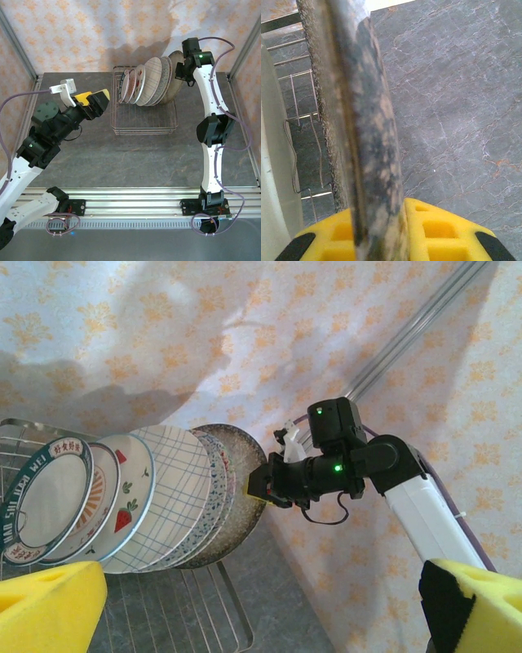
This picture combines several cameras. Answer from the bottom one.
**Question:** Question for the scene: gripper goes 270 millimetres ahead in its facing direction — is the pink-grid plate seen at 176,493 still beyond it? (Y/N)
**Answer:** Y

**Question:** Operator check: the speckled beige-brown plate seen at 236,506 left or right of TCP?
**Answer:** left

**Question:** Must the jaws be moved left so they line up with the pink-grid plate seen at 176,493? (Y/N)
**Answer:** Y

